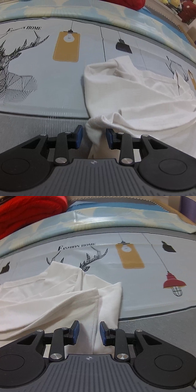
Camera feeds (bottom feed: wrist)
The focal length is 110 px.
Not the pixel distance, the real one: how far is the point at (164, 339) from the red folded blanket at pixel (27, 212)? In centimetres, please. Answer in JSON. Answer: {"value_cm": 82.6}
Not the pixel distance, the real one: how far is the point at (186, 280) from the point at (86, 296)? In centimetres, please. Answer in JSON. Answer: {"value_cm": 27.9}
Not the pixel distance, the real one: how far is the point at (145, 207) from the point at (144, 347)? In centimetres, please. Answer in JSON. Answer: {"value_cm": 92.1}
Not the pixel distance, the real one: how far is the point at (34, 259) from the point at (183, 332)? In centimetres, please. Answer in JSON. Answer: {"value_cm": 45.3}
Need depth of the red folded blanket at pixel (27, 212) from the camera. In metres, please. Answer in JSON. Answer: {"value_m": 0.441}
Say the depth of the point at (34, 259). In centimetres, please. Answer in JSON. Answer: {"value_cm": 32.0}
